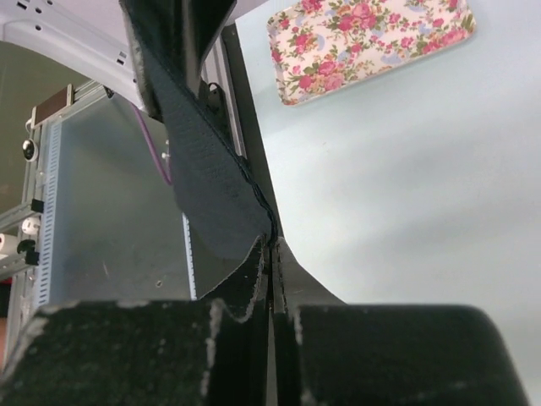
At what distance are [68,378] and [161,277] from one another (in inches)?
21.90

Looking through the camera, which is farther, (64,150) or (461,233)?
(64,150)

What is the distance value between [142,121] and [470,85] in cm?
59.1

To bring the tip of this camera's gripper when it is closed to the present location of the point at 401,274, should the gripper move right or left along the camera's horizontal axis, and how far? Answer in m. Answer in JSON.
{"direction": "right", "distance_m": 0.157}

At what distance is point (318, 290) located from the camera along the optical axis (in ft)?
0.284

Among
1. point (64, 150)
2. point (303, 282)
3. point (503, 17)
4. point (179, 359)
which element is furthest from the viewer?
point (64, 150)

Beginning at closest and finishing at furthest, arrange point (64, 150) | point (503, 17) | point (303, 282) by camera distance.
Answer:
1. point (303, 282)
2. point (503, 17)
3. point (64, 150)

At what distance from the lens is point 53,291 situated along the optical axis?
0.650m

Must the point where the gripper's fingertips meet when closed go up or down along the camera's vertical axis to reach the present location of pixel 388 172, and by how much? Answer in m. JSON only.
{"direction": "up", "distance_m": 0.062}

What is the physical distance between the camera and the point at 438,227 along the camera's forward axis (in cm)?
40.4

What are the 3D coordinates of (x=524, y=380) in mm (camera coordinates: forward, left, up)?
(329, -251, -176)

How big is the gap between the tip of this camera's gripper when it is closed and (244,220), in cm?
1.8

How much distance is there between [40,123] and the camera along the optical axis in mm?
860

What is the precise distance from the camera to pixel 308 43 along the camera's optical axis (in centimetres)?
57.1

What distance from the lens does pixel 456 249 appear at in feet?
1.275

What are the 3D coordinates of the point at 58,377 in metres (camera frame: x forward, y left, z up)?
(0.030, 0.020, -0.016)

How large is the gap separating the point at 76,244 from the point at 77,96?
0.406m

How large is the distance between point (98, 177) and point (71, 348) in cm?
76.1

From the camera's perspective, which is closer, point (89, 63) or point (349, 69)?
point (89, 63)

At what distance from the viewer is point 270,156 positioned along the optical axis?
0.538 meters

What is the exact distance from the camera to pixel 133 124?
2.312 feet

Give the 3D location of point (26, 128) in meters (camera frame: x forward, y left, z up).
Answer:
(0.929, 0.705, 0.216)

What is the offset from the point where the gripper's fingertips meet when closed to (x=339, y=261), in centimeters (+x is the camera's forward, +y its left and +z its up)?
(29.2, -8.8, -5.9)

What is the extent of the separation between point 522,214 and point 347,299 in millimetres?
225

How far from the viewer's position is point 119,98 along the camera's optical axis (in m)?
0.756

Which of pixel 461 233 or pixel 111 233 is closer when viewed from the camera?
pixel 461 233

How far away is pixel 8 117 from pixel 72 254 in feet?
2.232
